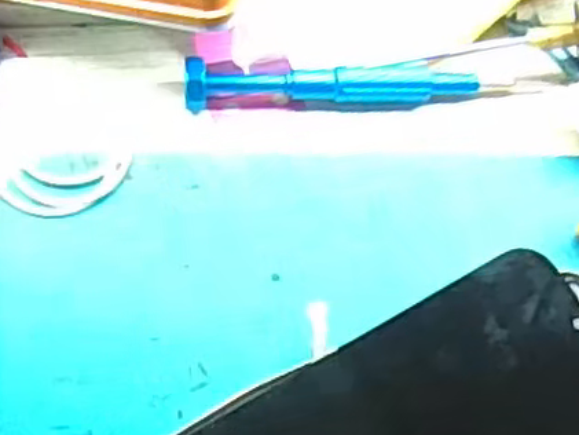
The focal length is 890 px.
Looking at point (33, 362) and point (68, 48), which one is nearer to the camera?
point (33, 362)

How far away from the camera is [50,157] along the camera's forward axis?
268 mm

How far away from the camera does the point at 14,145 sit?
26.8 centimetres

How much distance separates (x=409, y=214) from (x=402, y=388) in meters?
0.060

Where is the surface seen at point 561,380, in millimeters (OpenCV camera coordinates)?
(67, 40, 230)

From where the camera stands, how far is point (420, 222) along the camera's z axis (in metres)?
0.262

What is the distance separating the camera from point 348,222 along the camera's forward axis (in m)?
0.264

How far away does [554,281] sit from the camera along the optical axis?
23.8cm

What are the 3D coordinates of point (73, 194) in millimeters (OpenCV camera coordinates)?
(-65, -7, 263)

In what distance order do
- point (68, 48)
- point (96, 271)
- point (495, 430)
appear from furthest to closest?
point (68, 48) > point (96, 271) > point (495, 430)

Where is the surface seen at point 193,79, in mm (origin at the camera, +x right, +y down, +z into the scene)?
(-30, -42, 269)

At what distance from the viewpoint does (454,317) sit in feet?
0.754

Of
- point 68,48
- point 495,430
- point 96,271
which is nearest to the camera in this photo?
point 495,430

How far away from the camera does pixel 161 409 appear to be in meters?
0.238

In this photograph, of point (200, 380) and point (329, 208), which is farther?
point (329, 208)

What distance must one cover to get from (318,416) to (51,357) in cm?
7.6

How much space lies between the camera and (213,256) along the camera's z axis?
259mm

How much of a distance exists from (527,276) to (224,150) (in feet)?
0.318

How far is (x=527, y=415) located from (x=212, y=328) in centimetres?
8.4

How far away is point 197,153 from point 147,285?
4.6 centimetres

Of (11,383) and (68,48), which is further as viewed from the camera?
(68,48)

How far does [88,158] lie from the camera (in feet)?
0.886
